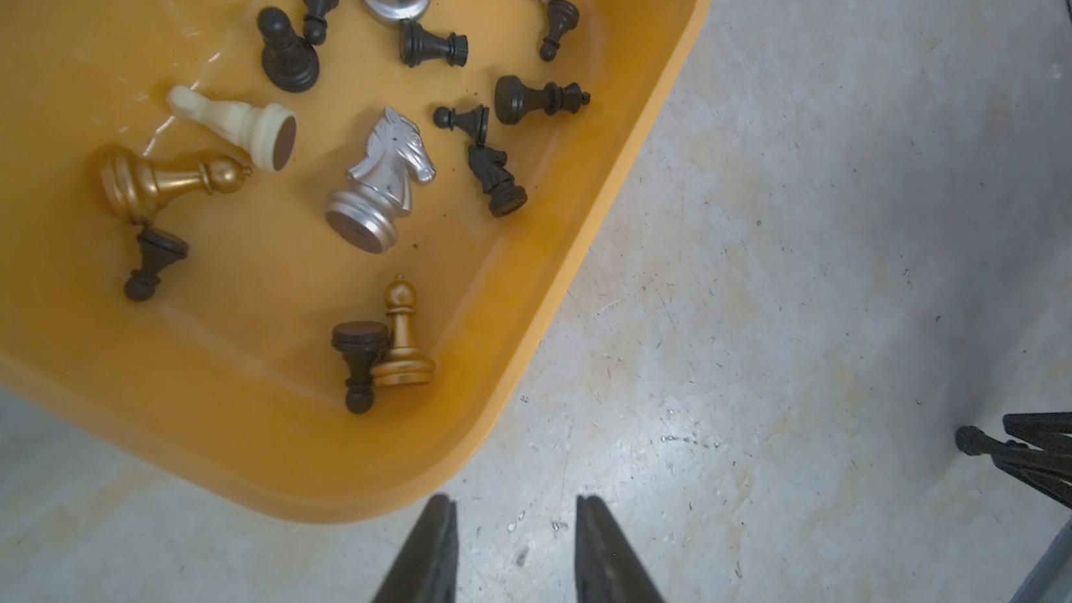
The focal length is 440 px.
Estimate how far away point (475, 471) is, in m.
0.190
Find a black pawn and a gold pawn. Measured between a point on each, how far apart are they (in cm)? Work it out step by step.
Black pawn: at (291, 62), depth: about 17.0 cm
Gold pawn: at (139, 187), depth: about 14.9 cm
Offset in the image plane: about 6.4 cm
Depth offset = 17.0 - 14.9 = 2.1 cm
Total distance = sqrt(offset in the image plane^2 + depth offset^2) = sqrt(6.4^2 + 2.1^2) = 6.7 cm
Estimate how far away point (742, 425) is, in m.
0.228
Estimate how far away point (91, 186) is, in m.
0.149
